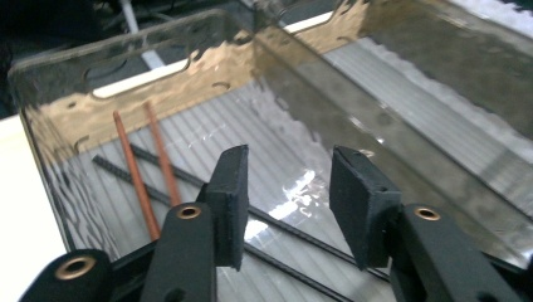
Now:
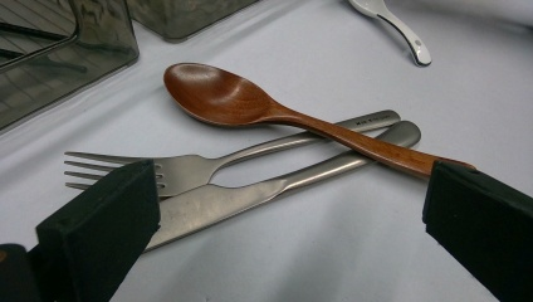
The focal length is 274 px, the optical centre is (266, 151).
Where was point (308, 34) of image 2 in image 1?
out of view
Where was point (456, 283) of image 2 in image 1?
out of view
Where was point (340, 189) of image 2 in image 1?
out of view
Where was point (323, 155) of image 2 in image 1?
out of view
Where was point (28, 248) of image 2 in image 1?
out of view
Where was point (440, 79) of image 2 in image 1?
out of view
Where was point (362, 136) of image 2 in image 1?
out of view
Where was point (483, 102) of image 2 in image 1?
out of view
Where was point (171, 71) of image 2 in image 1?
out of view
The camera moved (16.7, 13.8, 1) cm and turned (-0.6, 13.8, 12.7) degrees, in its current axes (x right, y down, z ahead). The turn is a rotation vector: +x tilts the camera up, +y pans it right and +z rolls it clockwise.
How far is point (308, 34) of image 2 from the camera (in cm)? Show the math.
Same point in image 1: out of view, so can't triangulate
Depth ~ 24.2 cm
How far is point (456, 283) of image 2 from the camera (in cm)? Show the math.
Same point in image 1: out of view, so can't triangulate
Depth ~ 12.6 cm
